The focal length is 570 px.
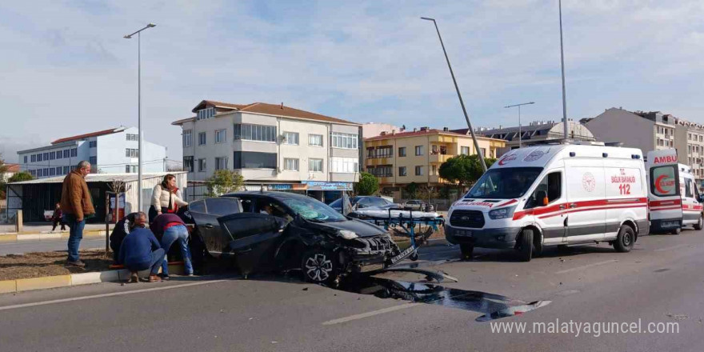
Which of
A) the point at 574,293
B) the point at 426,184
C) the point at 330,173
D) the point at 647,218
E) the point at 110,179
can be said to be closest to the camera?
the point at 574,293

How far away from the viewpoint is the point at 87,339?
19.8ft

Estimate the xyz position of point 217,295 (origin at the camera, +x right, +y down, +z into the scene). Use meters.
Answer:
(-2.00, 1.78, 8.39)

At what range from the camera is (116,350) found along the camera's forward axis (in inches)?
222

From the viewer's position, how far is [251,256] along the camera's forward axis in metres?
9.60

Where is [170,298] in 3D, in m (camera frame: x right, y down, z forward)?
(-2.62, 1.77, 8.16)

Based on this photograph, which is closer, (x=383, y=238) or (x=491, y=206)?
(x=383, y=238)

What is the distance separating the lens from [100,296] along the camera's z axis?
829 cm

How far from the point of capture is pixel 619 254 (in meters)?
13.9

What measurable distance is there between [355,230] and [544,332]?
12.6 feet

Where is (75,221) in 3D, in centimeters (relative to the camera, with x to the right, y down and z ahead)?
(-480, 78, 980)

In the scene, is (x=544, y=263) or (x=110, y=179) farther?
(x=110, y=179)

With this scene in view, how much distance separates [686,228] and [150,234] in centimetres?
2300

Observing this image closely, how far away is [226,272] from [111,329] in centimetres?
416

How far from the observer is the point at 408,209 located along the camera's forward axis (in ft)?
61.8

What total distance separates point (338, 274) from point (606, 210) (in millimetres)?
7927

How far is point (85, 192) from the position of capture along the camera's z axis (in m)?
9.96

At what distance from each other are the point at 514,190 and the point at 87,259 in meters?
9.02

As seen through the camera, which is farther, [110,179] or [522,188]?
[110,179]

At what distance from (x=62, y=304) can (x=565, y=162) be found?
10.7 metres

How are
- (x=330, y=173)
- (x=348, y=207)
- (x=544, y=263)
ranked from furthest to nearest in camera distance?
(x=330, y=173)
(x=348, y=207)
(x=544, y=263)

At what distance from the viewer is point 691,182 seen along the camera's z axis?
73.5 ft

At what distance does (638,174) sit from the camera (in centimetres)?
1504
